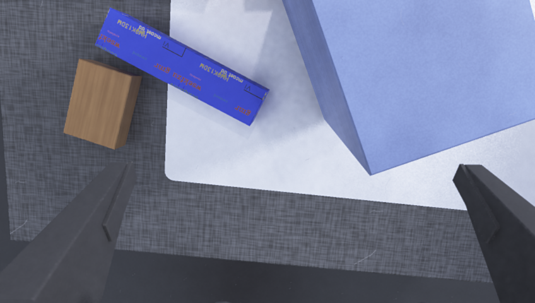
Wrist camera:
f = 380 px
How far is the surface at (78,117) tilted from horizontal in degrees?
0 degrees.
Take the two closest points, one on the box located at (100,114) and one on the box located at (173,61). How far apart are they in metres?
0.011 m.
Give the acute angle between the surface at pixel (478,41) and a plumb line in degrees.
90 degrees.
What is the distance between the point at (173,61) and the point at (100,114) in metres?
0.089 m.
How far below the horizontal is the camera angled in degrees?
78 degrees.
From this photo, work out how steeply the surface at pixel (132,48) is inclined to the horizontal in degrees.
0 degrees.
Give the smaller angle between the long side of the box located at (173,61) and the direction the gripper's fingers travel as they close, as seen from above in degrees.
27 degrees.
